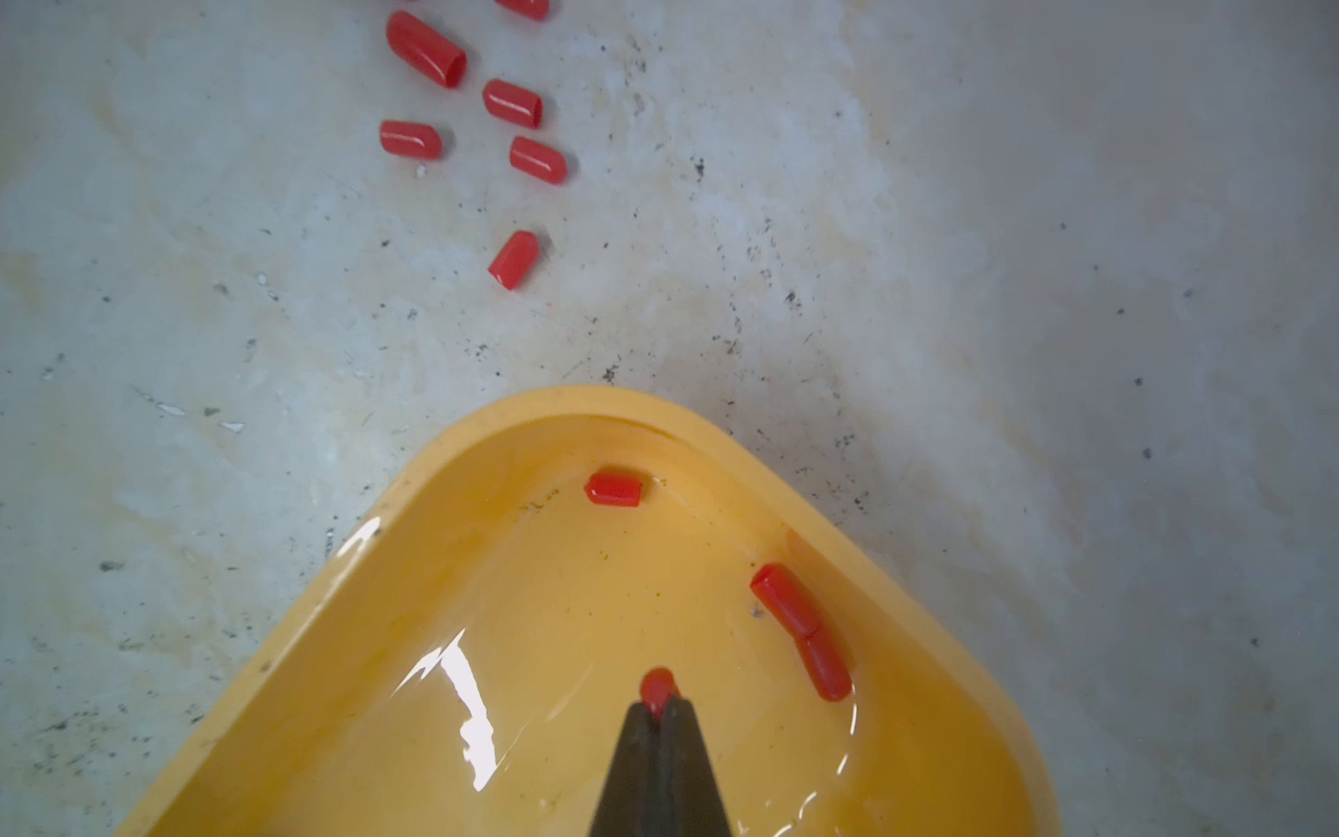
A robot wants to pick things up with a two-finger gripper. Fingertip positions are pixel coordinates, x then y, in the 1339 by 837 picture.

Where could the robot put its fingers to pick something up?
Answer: [[449, 317], [586, 204]]

